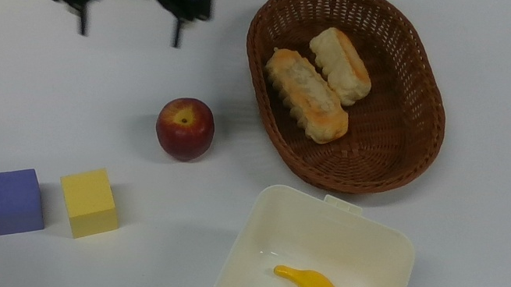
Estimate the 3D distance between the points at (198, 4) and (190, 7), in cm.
1.7
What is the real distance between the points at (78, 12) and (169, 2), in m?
0.09
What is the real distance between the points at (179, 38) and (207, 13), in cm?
4.9
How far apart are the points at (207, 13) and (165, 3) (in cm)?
4.1
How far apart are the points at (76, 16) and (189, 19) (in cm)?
11.0
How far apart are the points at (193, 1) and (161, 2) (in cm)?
3.9
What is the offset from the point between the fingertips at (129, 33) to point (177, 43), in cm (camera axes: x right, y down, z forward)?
4.7, 1.2, -0.9
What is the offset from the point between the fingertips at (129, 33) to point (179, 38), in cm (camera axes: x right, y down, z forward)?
4.9, 0.7, -1.0
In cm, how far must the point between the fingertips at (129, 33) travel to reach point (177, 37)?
5.1
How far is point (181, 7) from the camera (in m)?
0.64
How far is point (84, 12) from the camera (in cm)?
66.1
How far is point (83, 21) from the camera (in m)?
0.67
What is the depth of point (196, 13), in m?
0.65
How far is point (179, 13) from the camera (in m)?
0.64
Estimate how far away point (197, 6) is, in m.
0.64
